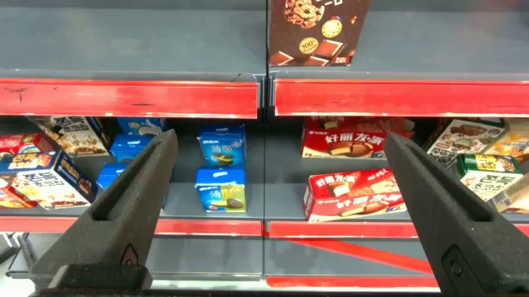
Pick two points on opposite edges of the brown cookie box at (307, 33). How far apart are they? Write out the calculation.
Real size ≈ 9.1 cm
Endpoints: (269, 33), (359, 33)
Size in the image = 359 − 269 = 90 px
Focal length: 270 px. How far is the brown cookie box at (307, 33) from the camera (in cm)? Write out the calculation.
Depth = focal length × real size / size in the image = 270 × 9.1 / 90 = 27.3 cm
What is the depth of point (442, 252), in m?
0.08
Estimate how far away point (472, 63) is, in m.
0.30
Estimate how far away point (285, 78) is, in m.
0.29
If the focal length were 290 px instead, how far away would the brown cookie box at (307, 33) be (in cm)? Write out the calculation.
Depth = focal length × real size / size in the image = 290 × 9.1 / 90 = 29.3 cm
